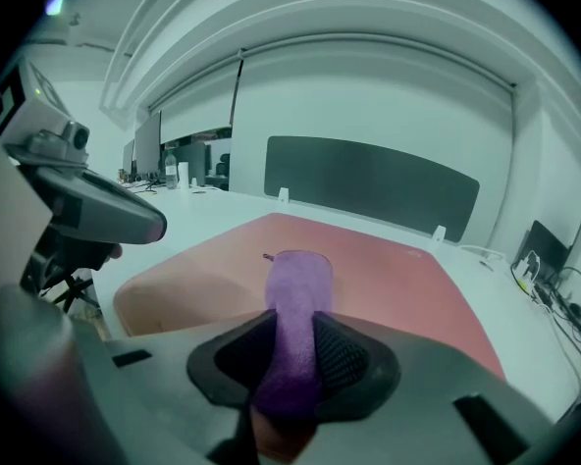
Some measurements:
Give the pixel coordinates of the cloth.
[295, 304]
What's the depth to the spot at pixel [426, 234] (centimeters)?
40.0 centimeters.
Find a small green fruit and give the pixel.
No small green fruit in view.
